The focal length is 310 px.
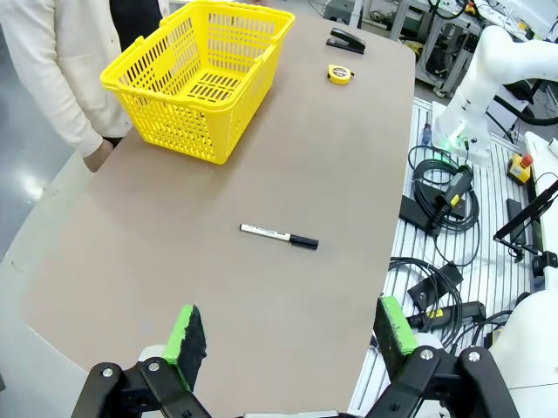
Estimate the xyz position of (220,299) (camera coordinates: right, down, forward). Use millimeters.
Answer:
(-101, 119, 481)

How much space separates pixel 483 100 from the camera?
2.385 ft

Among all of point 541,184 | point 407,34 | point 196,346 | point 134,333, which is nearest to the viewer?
point 196,346

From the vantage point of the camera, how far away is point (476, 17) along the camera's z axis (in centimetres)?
164.8

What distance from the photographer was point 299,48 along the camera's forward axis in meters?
0.816

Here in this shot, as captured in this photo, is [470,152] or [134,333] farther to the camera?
[470,152]

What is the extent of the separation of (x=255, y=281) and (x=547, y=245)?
81.8 cm

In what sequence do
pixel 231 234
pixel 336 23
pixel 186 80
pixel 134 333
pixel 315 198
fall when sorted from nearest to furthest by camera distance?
1. pixel 134 333
2. pixel 231 234
3. pixel 315 198
4. pixel 186 80
5. pixel 336 23

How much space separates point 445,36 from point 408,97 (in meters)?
2.518

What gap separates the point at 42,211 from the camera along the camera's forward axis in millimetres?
1471

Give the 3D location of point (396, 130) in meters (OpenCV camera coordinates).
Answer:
(0.269, -0.224, 0.698)

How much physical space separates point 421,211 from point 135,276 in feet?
2.218

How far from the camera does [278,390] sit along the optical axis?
42.5cm

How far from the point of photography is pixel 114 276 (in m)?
0.477

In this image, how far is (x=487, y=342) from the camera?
586 mm

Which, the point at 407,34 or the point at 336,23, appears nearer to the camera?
the point at 336,23

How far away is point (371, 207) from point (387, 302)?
478 mm

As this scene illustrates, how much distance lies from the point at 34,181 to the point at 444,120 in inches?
87.07

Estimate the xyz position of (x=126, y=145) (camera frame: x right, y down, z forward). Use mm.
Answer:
(-335, -166, 600)

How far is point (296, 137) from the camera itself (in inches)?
25.60

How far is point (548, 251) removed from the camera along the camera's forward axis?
0.657 metres

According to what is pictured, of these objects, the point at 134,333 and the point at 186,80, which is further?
the point at 186,80

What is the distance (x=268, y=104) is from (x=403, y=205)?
0.414 metres
